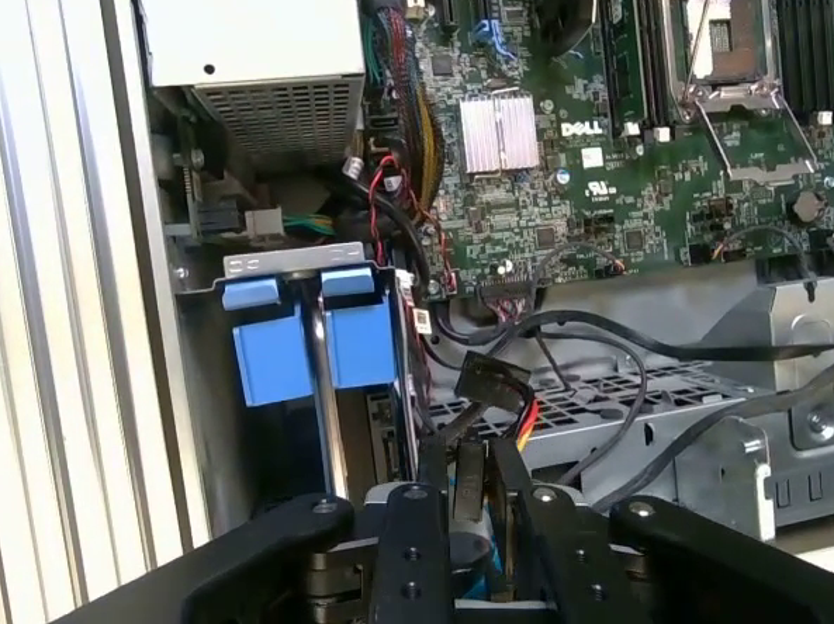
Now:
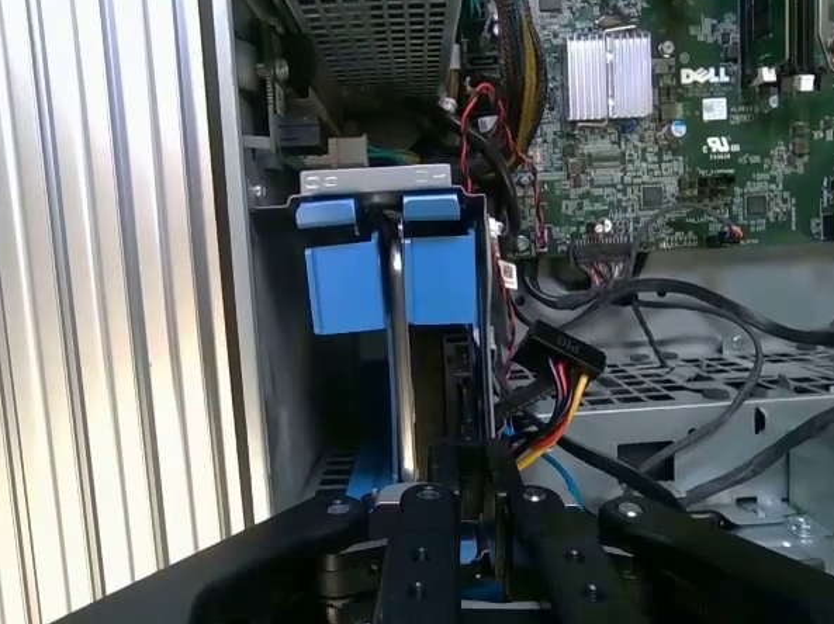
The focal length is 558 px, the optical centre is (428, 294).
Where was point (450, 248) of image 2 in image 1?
[367, 316]
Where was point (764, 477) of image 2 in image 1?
[656, 482]
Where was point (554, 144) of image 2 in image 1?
[455, 194]
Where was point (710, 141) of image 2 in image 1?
[591, 185]
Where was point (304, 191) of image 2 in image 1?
[228, 275]
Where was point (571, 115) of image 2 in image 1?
[469, 168]
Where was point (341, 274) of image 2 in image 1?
[268, 348]
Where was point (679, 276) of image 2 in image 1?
[575, 306]
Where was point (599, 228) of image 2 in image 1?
[502, 269]
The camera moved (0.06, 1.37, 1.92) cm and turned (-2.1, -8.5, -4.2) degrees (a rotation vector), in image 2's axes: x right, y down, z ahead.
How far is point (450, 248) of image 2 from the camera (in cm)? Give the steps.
Match in image 1: (367, 316)
Lens distortion: small
With the camera's turn undone = (367, 316) rotated by (2.1, 8.5, 4.2) degrees = (449, 294)
Parallax in y = 294 - 248 = 46 px
Pixels from centre = 294 - 294 = 0 px
Depth = (focal length * move down - pixels from centre * move ahead) / parallax = (558 * 1.37 - 0 * 1.92) / 46 = (764.46 - 0) / 46 = 764.46 / 46 = 16.6 cm
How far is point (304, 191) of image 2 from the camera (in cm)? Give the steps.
Match in image 1: (228, 275)
Lens distortion: small
With the camera's turn undone = (228, 275) rotated by (2.1, 8.5, 4.2) degrees = (319, 245)
Parallax in y = 245 - 191 = 54 px
Pixels from centre = 245 - 294 = -49 px
Depth = (focal length * move down - pixels from centre * move ahead) / parallax = (558 * 1.37 - (-49) * 1.92) / 54 = (764.46 - (-94.08)) / 54 = 858.54 / 54 = 15.9 cm
